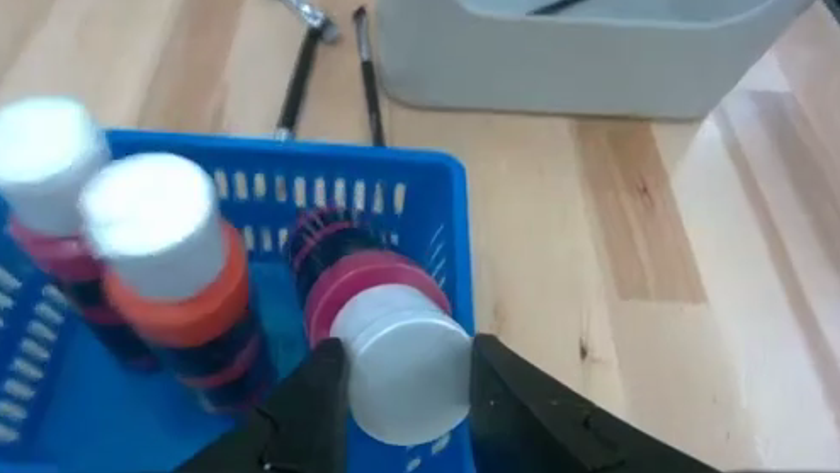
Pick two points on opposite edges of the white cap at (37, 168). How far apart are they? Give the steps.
Real size ≈ 2.5 cm
Edge pixels: (5, 197), (92, 121)
Size in pixels = √((92 − 5)² + (197 − 121)²) = 116 px
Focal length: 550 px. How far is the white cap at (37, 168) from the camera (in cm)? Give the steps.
Distance = focal length × real size / size in pixels = 550 × 2.5 / 116 = 11.9 cm
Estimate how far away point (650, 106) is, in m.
0.273
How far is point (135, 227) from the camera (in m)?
0.110
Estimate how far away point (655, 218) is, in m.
0.249
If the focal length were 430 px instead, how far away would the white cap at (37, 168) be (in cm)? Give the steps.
Distance = focal length × real size / size in pixels = 430 × 2.5 / 116 = 9.3 cm
